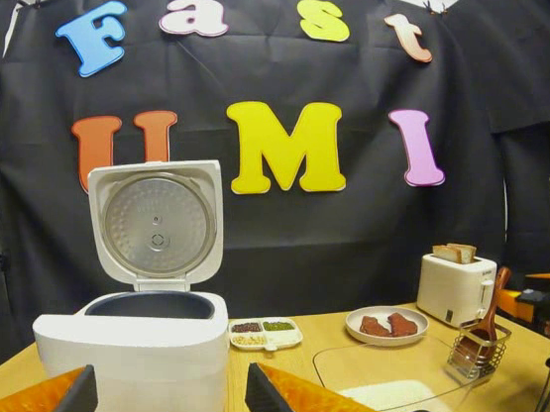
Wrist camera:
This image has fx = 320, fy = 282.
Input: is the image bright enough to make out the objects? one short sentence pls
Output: Yes, the scene is lit well enough to make out the objects clearly.
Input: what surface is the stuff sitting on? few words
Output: a light wooden tabletop
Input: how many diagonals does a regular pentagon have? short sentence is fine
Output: A regular pentagon has five diagonals.
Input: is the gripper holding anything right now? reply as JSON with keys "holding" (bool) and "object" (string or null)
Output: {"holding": false, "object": null}
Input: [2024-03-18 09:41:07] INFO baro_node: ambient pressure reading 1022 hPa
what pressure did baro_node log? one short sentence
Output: It logged an ambient pressure of 1022 hPa.
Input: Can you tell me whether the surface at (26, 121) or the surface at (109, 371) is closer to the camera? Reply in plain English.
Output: Looks like the surface at (109, 371).
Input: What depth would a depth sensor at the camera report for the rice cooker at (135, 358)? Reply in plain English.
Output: 10.2 inches from the camera.
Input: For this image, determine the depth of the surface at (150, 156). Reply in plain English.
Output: Somewhere near 34.2 inches.
